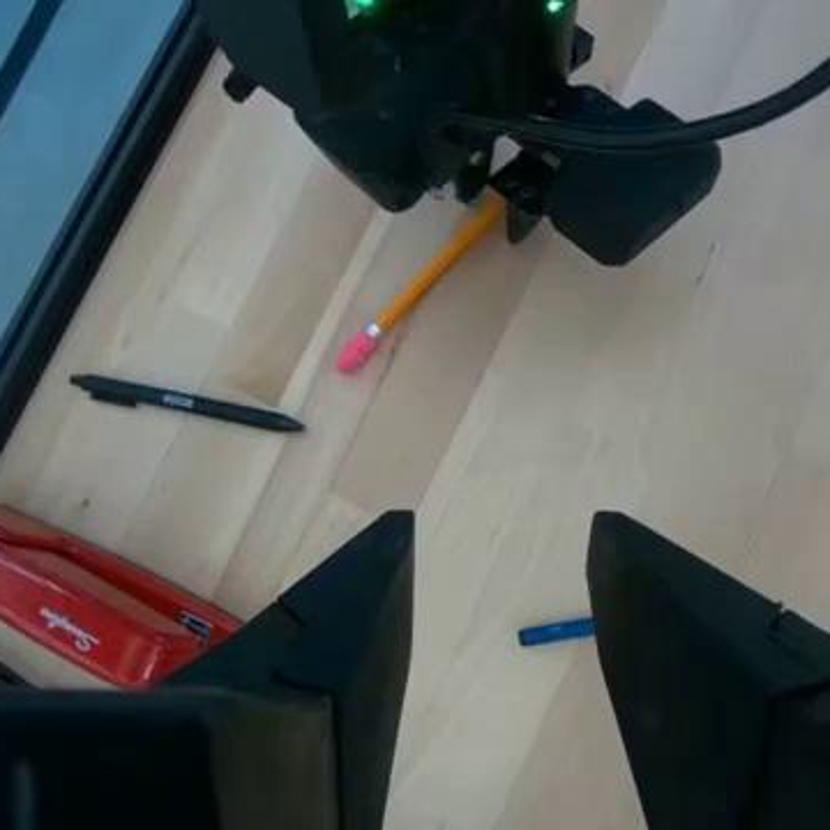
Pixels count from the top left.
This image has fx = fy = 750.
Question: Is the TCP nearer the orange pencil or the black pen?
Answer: The orange pencil.

